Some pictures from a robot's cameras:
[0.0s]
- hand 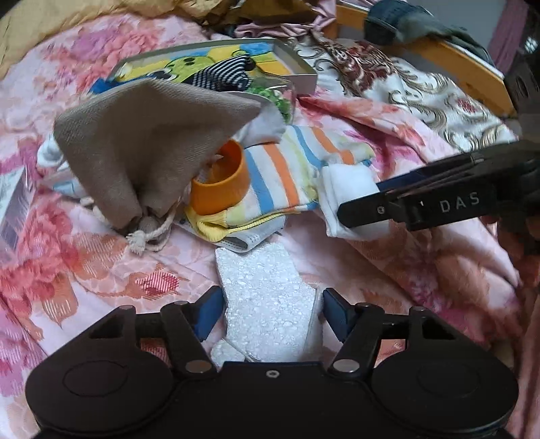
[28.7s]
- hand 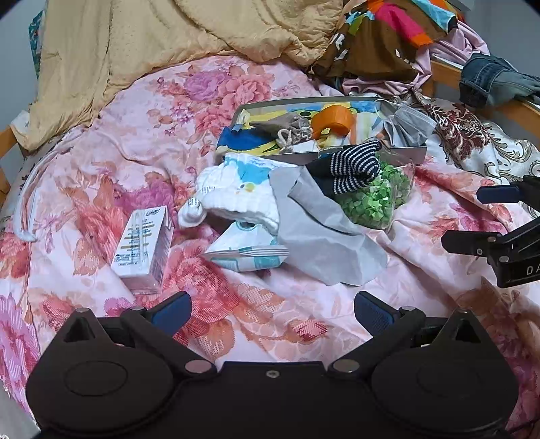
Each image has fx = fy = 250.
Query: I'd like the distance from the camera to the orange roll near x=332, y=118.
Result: 0.380 meters
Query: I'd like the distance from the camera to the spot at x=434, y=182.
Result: 0.360 meters
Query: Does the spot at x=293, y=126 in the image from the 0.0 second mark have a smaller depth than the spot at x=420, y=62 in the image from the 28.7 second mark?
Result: yes
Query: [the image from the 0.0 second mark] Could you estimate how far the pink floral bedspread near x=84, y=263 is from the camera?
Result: 0.136 meters
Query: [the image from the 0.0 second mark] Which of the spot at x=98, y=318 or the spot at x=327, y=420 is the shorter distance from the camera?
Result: the spot at x=327, y=420
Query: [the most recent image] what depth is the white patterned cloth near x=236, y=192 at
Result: 0.255 meters
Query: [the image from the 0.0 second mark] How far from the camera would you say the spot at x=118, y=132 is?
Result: 0.094 meters
